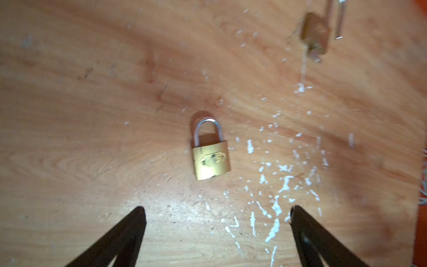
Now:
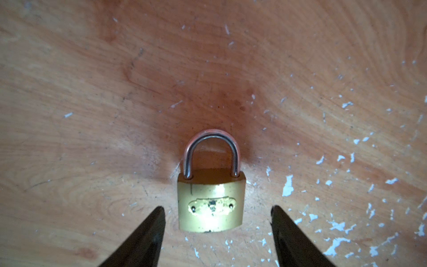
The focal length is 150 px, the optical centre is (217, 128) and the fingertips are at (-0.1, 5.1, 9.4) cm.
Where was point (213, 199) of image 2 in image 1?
[213, 153]
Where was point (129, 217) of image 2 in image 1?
[162, 186]
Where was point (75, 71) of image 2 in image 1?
[132, 99]
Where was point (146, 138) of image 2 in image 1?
[170, 130]
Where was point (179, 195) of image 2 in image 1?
[194, 157]
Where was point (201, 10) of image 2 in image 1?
[191, 65]
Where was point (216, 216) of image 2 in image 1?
[216, 164]
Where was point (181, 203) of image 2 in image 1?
[196, 161]
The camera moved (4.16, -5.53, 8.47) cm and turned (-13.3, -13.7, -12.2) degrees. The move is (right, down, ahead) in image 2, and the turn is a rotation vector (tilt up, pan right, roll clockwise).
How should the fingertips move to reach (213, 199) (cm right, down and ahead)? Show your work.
Match in image 1: (213, 153)
Lens distortion: small
Corrected for the turn = (213, 153) rotated by (13.3, 13.7, 12.2) degrees = (248, 121)
Parallax in y = 121 − 199 = -78 px
Pixels from centre = 121 − 128 = -7 px
Depth = (focal length × move down − pixels from centre × move ahead) ÷ parallax = (150 × (-5.53) − (-7) × 8.47) ÷ (-78) = (-829.5 − (-59.29)) ÷ (-78) = -770.21 ÷ (-78) = 9.9 cm
Right of the camera ≈ -0.3 cm
Down from the camera ≈ 4.4 cm
From the fingertips = (right, down, depth) − fingertips = (-0.3, 4.4, 9.9) − (-0.1, 5.1, 9.4) = (-0.2, -0.7, 0.5) cm
Would closing now pinch that exact spot? maybe
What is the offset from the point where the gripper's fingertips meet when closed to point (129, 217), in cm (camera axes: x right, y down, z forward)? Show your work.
Match in image 1: (162, 186)
Lens distortion: small
Corrected for the turn = (162, 186) rotated by (13.3, 13.7, 12.2) degrees = (195, 139)
Parallax in y = 139 − 217 = -78 px
Pixels from centre = 139 − 128 = 11 px
Depth = (focal length × move down − pixels from centre × move ahead) ÷ parallax = (150 × (-5.53) − 11 × 8.47) ÷ (-78) = (-829.5 − 93.17) ÷ (-78) = -922.67 ÷ (-78) = 11.8 cm
Right of the camera ≈ -6.9 cm
Down from the camera ≈ 6.6 cm
From the fingertips = (right, down, depth) − fingertips = (-6.9, 6.6, 11.8) − (-0.1, 5.1, 9.4) = (-6.8, 1.5, 2.4) cm
Would closing now pinch that exact spot? no
